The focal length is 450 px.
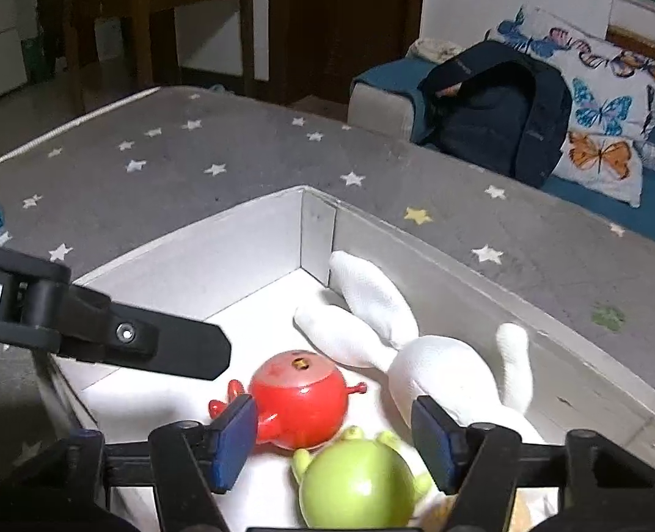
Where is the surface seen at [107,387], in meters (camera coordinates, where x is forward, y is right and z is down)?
(0.244, -0.133, 0.071)

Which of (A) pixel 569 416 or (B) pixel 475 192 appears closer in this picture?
(A) pixel 569 416

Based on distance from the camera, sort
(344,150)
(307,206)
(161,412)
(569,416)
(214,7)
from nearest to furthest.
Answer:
(569,416)
(161,412)
(307,206)
(344,150)
(214,7)

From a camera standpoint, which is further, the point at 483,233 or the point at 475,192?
the point at 475,192

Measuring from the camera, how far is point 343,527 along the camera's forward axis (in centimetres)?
15.4

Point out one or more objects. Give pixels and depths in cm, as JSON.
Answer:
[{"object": "green toy", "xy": [358, 486], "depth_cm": 15.8}, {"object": "round red toy", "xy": [300, 400], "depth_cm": 19.4}, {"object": "white box", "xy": [236, 263], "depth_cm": 28.7}, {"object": "grey star-patterned mattress", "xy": [212, 165], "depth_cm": 46.6}, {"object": "white plush rabbit", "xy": [444, 361], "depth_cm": 20.6}, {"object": "dark backpack", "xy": [499, 110], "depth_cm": 110.2}]

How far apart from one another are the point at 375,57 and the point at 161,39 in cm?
149.5

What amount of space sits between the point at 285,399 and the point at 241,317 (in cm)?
10.8

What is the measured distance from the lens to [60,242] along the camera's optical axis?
0.359m

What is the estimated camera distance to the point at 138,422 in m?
0.227

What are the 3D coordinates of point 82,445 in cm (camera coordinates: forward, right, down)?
(7.6, -4.9, 3.5)

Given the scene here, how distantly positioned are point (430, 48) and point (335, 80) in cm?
117.1

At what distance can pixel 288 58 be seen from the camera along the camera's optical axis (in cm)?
233.1

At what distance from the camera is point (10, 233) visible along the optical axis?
1.216ft

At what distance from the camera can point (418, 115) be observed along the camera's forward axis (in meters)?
1.154

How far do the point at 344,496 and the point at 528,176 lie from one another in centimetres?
112.5

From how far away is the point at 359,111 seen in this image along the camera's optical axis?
1.221 meters

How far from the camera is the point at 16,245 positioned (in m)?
0.356
